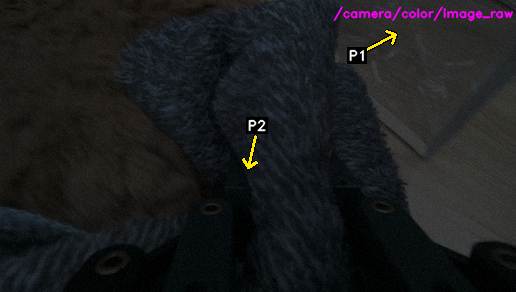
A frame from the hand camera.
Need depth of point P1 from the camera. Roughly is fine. 29 cm.
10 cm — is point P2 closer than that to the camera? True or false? True.
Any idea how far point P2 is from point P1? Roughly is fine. 30 cm.
